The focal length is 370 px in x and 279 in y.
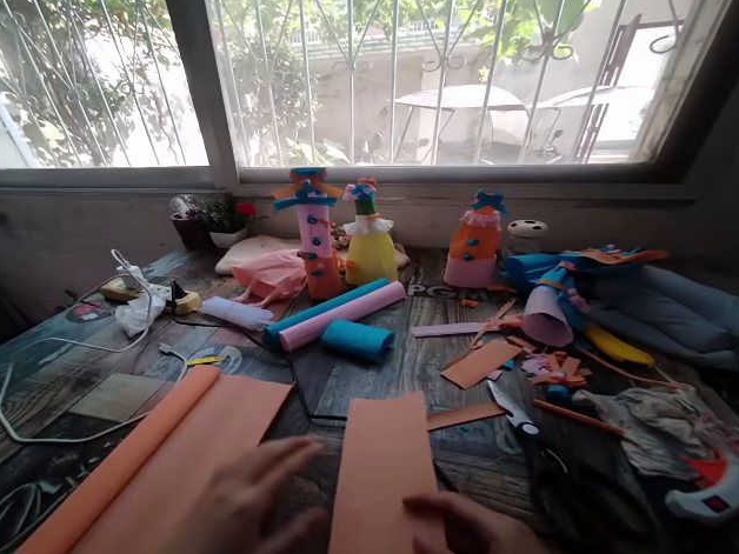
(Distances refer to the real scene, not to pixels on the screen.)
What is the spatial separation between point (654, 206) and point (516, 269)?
34.7 cm

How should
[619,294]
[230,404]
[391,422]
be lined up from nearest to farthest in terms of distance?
[391,422] < [230,404] < [619,294]

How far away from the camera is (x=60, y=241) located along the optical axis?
1.159m

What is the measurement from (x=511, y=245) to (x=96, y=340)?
77.2 centimetres

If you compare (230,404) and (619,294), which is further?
(619,294)

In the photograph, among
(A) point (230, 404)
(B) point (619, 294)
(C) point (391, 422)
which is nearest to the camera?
(C) point (391, 422)

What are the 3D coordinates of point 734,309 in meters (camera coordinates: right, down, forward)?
(0.474, 0.054, 0.548)

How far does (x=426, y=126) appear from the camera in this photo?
3.483 m

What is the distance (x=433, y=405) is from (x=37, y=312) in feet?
5.802

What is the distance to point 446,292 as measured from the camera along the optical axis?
0.692m

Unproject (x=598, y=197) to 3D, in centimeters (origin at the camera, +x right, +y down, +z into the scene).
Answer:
(44.0, -21.0, 76.6)

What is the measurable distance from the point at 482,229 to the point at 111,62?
2903 millimetres

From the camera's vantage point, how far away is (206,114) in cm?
75.5

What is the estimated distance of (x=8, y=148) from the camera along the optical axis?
1146mm

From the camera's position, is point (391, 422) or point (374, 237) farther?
point (374, 237)

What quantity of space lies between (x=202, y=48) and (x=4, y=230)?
1.144 m

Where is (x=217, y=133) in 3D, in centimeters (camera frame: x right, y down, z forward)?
(-34.6, -43.5, 78.0)

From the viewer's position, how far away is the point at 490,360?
51.5cm

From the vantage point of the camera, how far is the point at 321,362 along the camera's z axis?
1.655ft

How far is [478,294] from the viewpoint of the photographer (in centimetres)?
68.5

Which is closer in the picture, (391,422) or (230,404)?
(391,422)

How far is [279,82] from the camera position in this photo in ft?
10.818

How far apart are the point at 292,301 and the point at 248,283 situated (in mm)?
98
